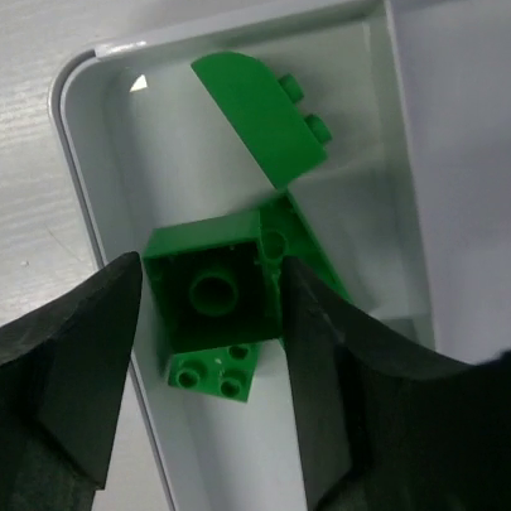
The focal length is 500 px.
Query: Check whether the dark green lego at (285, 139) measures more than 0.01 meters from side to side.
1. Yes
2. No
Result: 1. Yes
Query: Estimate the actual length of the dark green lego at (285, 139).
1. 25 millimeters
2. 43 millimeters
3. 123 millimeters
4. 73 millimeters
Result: 2. 43 millimeters
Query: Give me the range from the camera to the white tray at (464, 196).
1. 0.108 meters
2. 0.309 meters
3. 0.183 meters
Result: 3. 0.183 meters
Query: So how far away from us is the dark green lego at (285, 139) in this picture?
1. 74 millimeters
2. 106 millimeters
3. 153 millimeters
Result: 3. 153 millimeters
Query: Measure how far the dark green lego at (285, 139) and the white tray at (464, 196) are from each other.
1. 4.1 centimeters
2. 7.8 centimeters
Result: 2. 7.8 centimeters
